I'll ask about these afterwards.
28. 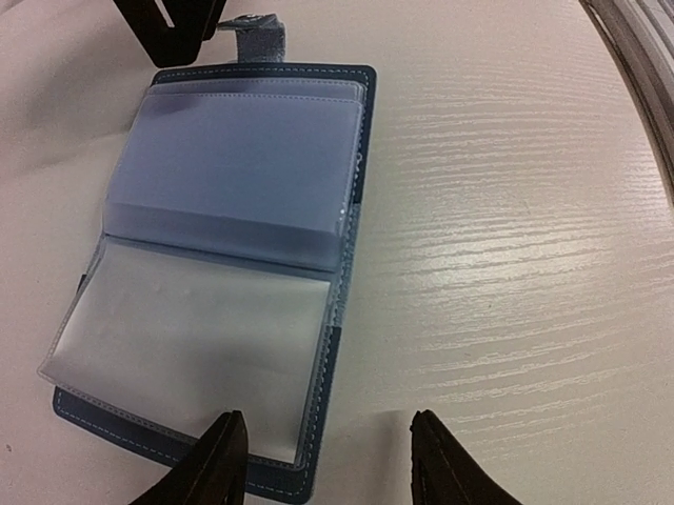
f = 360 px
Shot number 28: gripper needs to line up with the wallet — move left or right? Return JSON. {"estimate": "left"}
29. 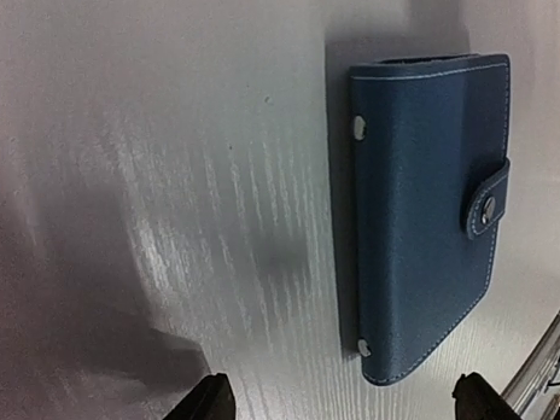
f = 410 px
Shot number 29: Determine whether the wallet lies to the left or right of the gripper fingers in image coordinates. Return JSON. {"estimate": "right"}
